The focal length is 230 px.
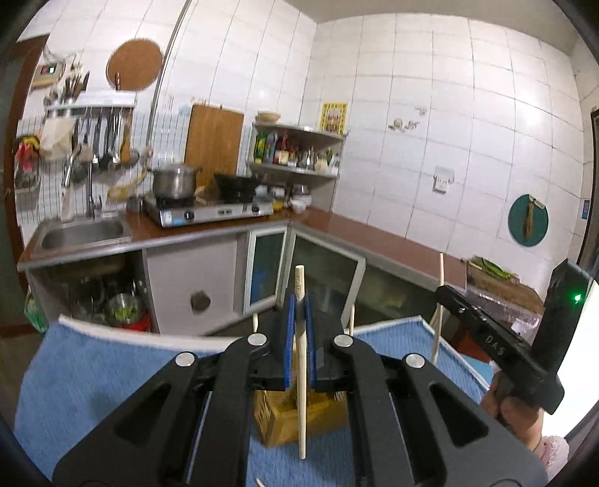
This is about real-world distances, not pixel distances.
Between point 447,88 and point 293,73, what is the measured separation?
135.6 cm

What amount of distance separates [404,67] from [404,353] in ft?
6.227

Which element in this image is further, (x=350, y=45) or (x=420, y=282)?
(x=350, y=45)

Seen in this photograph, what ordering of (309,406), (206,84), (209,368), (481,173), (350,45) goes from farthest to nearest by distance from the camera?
(350,45) → (206,84) → (481,173) → (309,406) → (209,368)

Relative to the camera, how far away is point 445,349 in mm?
504

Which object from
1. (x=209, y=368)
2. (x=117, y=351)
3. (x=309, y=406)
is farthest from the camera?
(x=117, y=351)

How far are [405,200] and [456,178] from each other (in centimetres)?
42.6

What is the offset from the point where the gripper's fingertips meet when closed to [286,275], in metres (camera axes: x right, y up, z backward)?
(-0.086, -0.216, -1.447)

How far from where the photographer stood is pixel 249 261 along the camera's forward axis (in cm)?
133.9

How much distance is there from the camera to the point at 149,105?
3.279 feet

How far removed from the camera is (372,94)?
1.531 m

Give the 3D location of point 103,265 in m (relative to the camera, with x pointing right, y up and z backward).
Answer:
(-0.844, -0.116, -0.731)

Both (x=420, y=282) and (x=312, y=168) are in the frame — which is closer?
(x=420, y=282)

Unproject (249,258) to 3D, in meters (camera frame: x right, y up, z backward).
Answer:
(-0.288, -0.113, -1.331)

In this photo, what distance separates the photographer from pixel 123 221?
929 millimetres

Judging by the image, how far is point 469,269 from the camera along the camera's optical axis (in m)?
1.087

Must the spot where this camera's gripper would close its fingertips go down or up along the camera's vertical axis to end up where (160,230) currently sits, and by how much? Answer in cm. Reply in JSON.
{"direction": "up", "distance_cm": 7.2}

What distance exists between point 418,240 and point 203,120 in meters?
1.726

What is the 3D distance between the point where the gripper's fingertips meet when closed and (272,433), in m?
0.231

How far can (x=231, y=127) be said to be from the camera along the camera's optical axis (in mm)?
1509

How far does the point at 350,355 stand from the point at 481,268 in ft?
5.150

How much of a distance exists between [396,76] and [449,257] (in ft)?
4.649

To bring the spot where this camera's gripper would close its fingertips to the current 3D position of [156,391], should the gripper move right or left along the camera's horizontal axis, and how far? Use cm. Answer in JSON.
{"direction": "left", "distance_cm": 4.4}

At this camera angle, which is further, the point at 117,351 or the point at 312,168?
the point at 312,168

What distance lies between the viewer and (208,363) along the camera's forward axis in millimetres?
70

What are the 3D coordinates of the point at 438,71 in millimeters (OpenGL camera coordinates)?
(1034, 1242, -1143)

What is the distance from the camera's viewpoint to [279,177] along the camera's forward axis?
1.961 m
